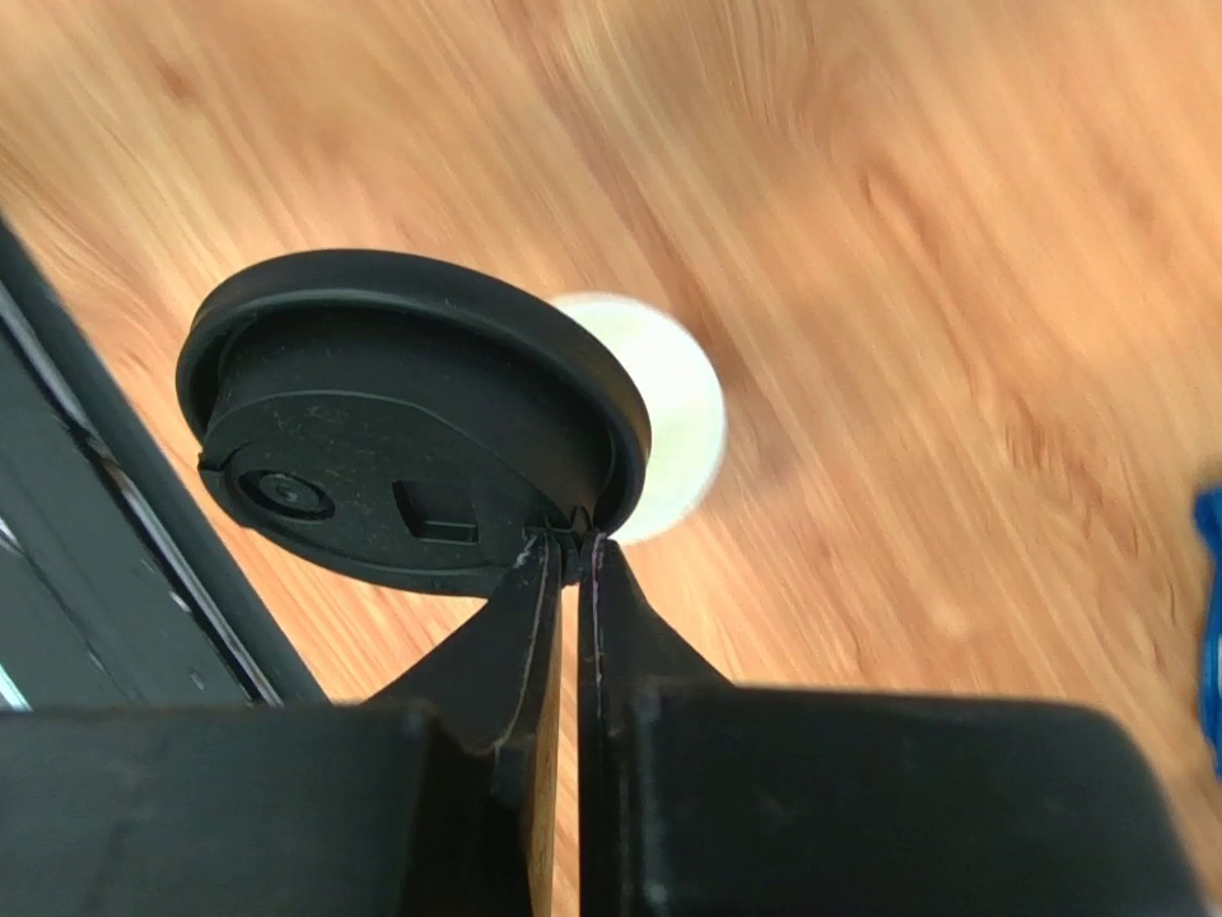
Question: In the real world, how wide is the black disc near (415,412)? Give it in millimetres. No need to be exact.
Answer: 85mm

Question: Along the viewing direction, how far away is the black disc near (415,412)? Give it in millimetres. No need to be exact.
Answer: The depth is 128mm.

